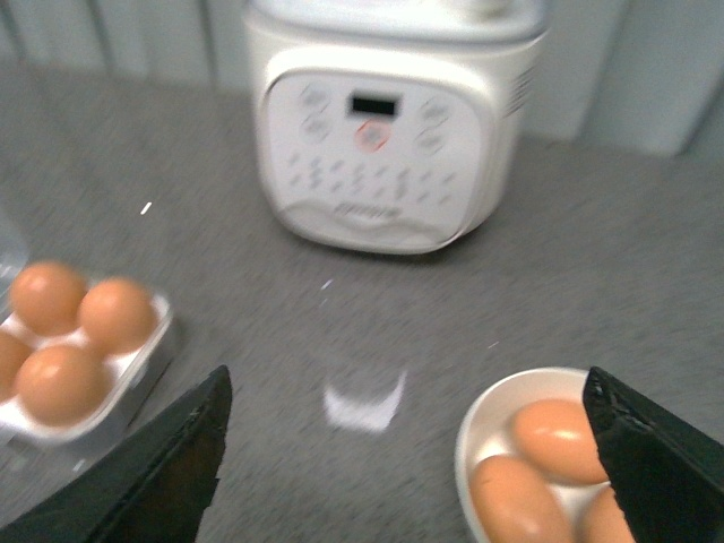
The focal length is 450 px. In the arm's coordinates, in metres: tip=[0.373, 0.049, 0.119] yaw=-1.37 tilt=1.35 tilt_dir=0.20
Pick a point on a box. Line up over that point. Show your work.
Box: at (126, 390)
Spot straight below the gripper: below the picture
Offset right in the picture ≈ -0.139 m
Offset up in the picture ≈ 0.082 m
Picture right, in the arm's axes = (cos(yaw), sin(yaw)) = (cos(-1.37), sin(-1.37)) = (0.199, -0.980)
Picture up, in the arm's axes = (-sin(yaw), cos(yaw)) = (0.980, 0.199)
Move = offset right · picture right + offset up · picture up = -0.139 · (0.199, -0.980) + 0.082 · (0.980, 0.199) = (0.053, 0.153) m
New position = tip + move = (0.373, 0.049) + (0.053, 0.153) = (0.426, 0.202) m
Length of the move = √(0.053² + 0.153²) = 0.162 m
Lined up to begin with (within 0.02 m)? 0.162 ≥ 0.02, so no
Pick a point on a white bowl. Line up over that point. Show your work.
White bowl: at (481, 413)
Spot straight below the gripper: below the picture
Offset right in the picture ≈ 0.055 m
Offset up in the picture ≈ 0.063 m
Picture right, in the arm's axes = (cos(yaw), sin(yaw)) = (cos(-1.37), sin(-1.37)) = (0.199, -0.980)
Picture up, in the arm's axes = (-sin(yaw), cos(yaw)) = (0.980, 0.199)
Move = offset right · picture right + offset up · picture up = 0.055 · (0.199, -0.980) + 0.063 · (0.980, 0.199) = (0.073, -0.041) m
New position = tip + move = (0.373, 0.049) + (0.073, -0.041) = (0.446, 0.008) m
Length of the move = √(0.073² + (-0.041)²) = 0.084 m
Lined up to begin with (within 0.02 m)? 0.084 ≥ 0.02, so no
